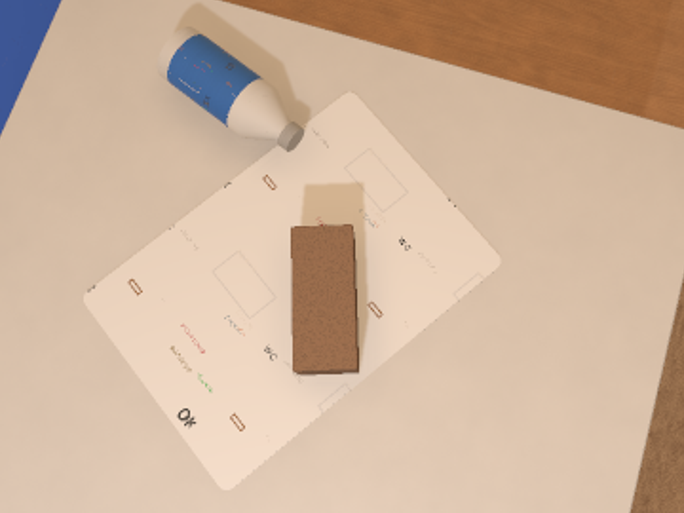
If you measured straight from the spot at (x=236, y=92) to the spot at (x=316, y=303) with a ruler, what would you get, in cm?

23.9

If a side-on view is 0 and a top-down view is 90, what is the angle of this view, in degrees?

77

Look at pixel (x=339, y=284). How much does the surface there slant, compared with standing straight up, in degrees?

90

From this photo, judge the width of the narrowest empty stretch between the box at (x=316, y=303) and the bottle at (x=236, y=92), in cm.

9.4

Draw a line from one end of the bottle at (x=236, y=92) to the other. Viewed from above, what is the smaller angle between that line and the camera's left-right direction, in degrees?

39

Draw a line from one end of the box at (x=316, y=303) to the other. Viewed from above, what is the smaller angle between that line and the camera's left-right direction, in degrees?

88

